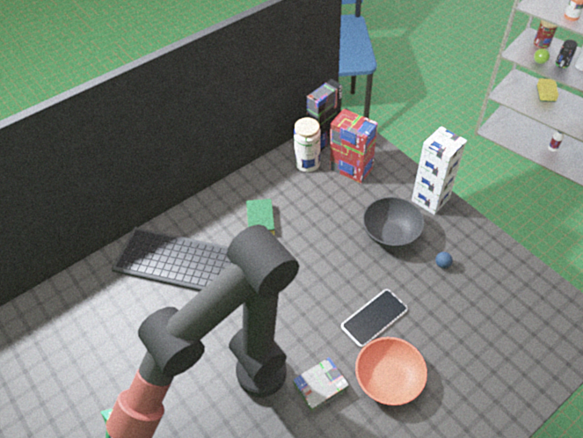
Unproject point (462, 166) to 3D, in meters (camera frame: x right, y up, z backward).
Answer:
(0.822, 0.251, -2.676)

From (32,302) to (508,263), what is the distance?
1.125 m

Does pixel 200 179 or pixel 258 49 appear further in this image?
pixel 200 179

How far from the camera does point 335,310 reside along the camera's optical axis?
127.7cm

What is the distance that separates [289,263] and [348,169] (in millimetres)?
684

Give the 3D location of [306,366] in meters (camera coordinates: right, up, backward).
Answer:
(0.032, -0.315, -1.199)

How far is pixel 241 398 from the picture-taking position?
1162mm

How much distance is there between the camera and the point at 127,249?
1.382 m

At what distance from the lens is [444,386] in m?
1.160

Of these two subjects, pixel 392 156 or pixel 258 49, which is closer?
pixel 258 49

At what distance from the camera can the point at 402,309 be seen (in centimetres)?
126.4

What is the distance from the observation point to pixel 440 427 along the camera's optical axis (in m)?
1.109

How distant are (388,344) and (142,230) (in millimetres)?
664

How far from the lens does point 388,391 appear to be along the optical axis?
1154mm

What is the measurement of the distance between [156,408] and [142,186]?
636 mm

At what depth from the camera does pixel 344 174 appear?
1.519 meters

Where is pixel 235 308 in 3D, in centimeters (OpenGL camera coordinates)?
(-9.0, -14.3, -90.5)

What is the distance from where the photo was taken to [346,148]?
1.439m

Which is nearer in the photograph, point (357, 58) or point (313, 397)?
point (313, 397)

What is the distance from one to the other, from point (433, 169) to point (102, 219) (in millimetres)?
822

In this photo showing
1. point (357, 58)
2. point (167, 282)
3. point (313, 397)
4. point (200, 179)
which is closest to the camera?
point (313, 397)

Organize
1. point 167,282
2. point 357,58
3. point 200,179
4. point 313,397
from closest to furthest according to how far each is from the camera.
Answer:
point 313,397 < point 167,282 < point 200,179 < point 357,58

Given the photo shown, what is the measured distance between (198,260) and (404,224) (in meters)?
0.518
